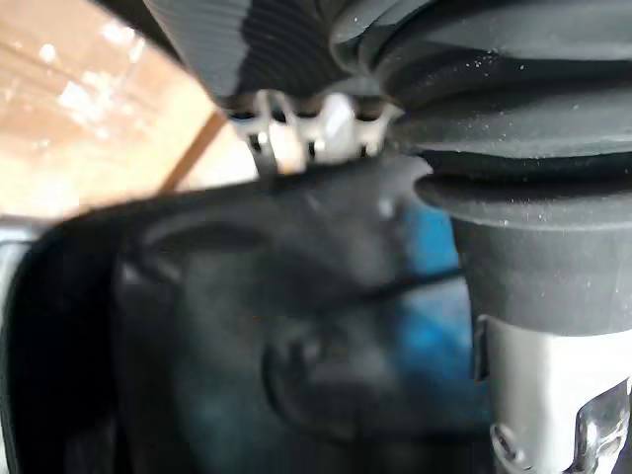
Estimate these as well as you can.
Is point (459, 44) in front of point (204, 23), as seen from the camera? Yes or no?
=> Yes
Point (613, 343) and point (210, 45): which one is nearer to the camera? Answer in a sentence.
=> When point (613, 343) and point (210, 45) are compared by distance to the camera, the closer is point (613, 343).
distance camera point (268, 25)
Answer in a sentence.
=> The depth of point (268, 25) is 7.2 centimeters.
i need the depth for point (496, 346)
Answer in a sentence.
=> In camera coordinates, point (496, 346) has a depth of 6.7 centimeters.
